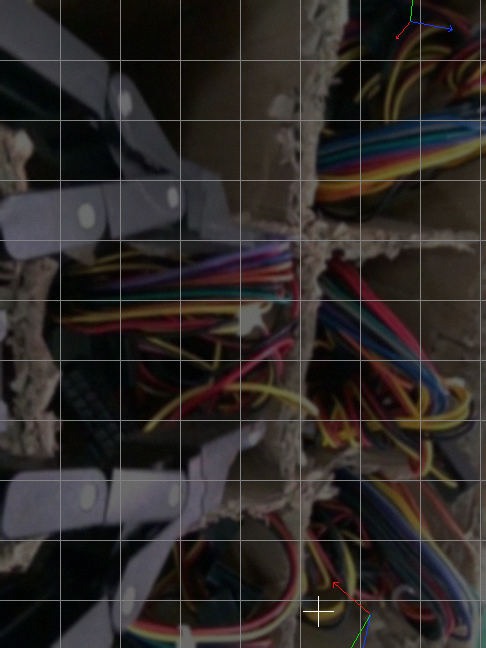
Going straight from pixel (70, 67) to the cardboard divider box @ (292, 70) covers 11.5 centimeters.
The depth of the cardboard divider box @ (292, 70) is 17.5 centimeters.
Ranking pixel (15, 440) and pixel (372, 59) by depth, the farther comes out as pixel (372, 59).
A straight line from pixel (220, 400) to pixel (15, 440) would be 6.8 centimeters long.
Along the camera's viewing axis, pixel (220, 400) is 20.0 centimeters out.
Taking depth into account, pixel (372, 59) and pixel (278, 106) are 6.6 centimeters apart.
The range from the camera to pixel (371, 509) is 22.5 centimeters.
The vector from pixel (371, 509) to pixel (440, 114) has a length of 15.1 centimeters.
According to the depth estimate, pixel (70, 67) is 7.8 centimeters from the camera.
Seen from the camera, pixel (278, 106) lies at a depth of 17.8 centimeters.
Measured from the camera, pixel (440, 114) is 15.3 centimeters away.
